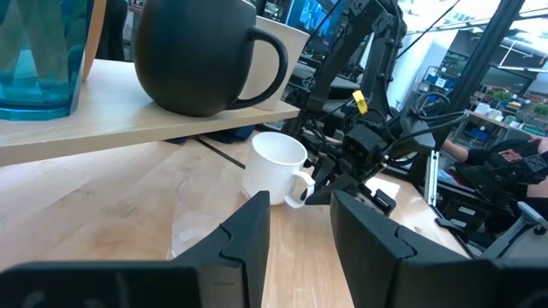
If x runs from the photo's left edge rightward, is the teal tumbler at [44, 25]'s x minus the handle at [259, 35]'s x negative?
yes
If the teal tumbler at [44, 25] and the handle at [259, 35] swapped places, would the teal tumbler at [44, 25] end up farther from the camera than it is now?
yes
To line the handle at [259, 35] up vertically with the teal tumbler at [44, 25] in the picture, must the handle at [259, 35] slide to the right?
no
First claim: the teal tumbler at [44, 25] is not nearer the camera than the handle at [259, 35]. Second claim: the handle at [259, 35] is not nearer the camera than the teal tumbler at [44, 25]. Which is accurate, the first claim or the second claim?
the second claim
